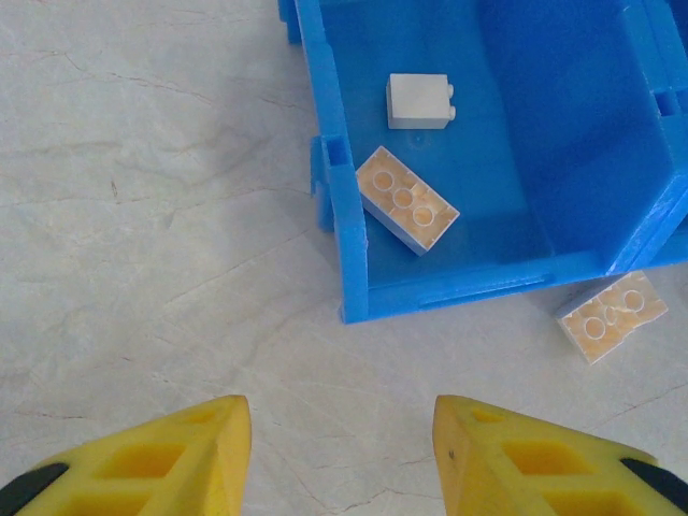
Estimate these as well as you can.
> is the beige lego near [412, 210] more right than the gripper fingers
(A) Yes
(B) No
A
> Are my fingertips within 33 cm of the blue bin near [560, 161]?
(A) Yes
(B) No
A
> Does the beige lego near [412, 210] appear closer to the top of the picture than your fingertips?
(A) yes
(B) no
A
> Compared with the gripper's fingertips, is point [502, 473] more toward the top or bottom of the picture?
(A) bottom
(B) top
A
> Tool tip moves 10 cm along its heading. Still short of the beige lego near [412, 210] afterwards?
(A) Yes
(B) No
A
